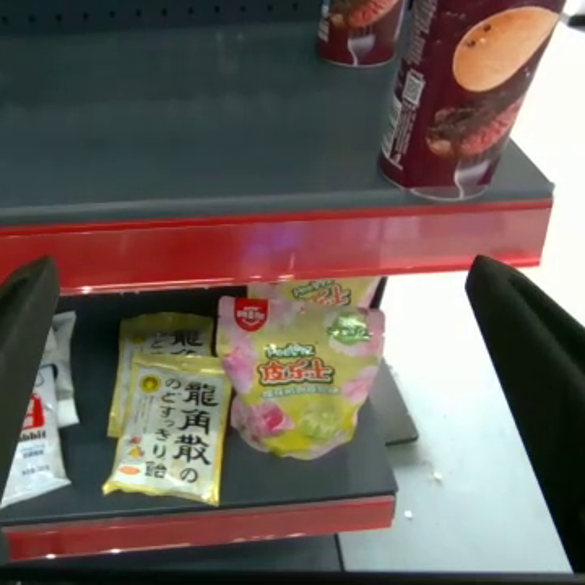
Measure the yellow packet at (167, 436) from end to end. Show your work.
Real span ~ 18.4 cm
Opposite edges: (160, 494), (177, 356)
Span in pixels = sqrt((177 - 160)**2 + (494 - 356)**2) = 139 px
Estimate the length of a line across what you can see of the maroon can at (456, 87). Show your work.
Real span ~ 6.6 cm
Opposite edges: (399, 70), (520, 106)
Span in pixels = sqrt((520 - 399)**2 + (106 - 70)**2) = 126 px
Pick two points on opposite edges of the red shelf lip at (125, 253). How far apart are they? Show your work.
Real span ~ 4.0 cm
Opposite edges: (124, 222), (128, 290)
Span in pixels = sqrt((128 - 124)**2 + (290 - 222)**2) = 68 px
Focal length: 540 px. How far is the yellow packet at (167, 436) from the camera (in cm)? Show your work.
Distance from the camera = focal length * real span / span in pixels = 540 * 18.4 / 139 = 71.5 cm
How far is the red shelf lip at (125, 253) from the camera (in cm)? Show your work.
Distance from the camera = focal length * real span / span in pixels = 540 * 4.0 / 68 = 31.8 cm
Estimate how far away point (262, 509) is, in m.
0.626
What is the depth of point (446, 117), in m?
0.278
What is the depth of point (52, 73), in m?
0.441
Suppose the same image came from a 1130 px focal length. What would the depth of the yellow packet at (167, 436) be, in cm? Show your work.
Distance from the camera = focal length * real span / span in pixels = 1130 * 18.4 / 139 = 149.6 cm
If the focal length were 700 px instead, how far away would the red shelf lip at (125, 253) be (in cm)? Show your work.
Distance from the camera = focal length * real span / span in pixels = 700 * 4.0 / 68 = 41.2 cm
